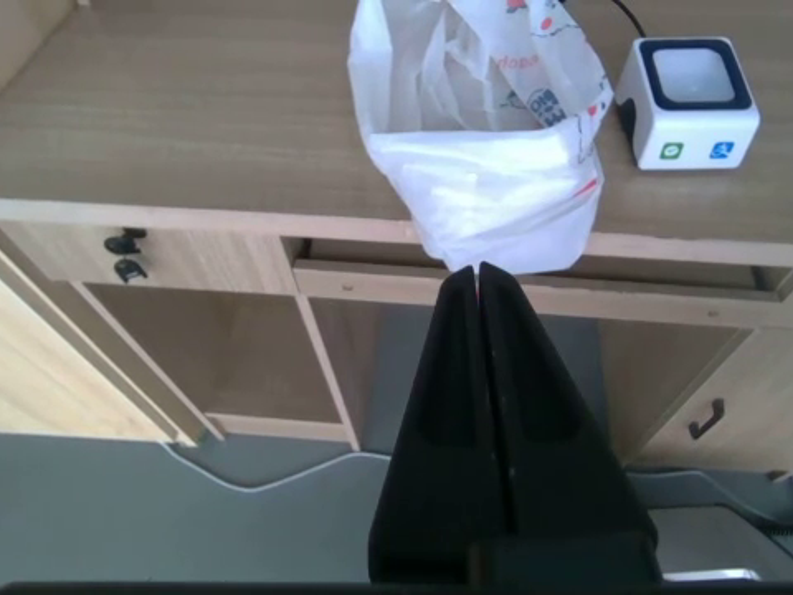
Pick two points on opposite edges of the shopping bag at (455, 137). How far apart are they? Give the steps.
Physical size ≈ 16.7 cm
Opposite edges: (360, 137), (595, 137)
Size in the image = 595 - 360 = 235 px
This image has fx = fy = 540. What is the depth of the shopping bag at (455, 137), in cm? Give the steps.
Distance from the camera = focal length × physical size / size in the image = 540 × 16.7 / 235 = 38.4 cm
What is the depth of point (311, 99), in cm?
52.3
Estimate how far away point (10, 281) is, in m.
0.56
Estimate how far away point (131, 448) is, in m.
1.02
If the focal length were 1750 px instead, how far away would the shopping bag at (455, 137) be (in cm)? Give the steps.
Distance from the camera = focal length × physical size / size in the image = 1750 × 16.7 / 235 = 124.4 cm
